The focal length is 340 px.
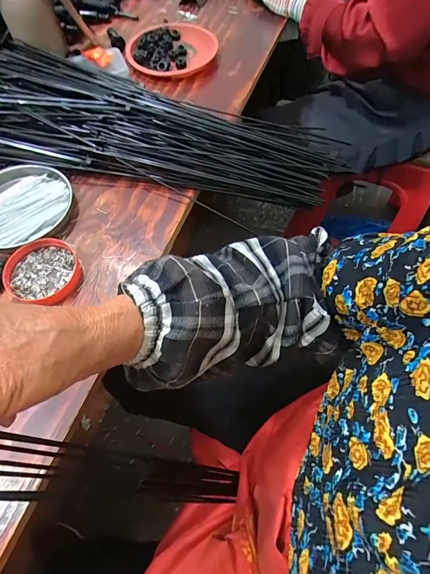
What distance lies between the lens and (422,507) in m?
0.17

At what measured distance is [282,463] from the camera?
36.4 centimetres

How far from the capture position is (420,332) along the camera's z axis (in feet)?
0.72

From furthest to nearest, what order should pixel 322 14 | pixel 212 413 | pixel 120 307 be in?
1. pixel 322 14
2. pixel 212 413
3. pixel 120 307

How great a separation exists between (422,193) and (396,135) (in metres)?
0.29

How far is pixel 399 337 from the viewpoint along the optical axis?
233mm

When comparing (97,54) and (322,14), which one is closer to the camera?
(97,54)

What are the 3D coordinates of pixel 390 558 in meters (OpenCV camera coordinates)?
(0.089, 0.137, 0.172)

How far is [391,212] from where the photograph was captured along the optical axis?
5.000 ft

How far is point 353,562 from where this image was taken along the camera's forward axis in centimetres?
20.3

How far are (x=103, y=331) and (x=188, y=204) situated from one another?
28.1 cm

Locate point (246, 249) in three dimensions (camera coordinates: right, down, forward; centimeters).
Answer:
(2.6, -3.1, 28.4)

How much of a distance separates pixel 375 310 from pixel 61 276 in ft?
1.08

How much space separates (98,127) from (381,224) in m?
1.23

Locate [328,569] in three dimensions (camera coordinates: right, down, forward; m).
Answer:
(0.076, 0.189, 0.228)

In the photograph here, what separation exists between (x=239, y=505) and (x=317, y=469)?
0.540 ft

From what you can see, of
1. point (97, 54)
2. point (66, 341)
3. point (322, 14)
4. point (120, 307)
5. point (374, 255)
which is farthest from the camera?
point (322, 14)

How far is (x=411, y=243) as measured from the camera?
22.7 cm

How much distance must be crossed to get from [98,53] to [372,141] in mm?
569

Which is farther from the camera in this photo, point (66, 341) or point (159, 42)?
point (159, 42)

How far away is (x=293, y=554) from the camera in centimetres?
28.2

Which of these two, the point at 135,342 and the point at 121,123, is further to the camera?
the point at 121,123

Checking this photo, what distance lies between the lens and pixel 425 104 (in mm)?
674
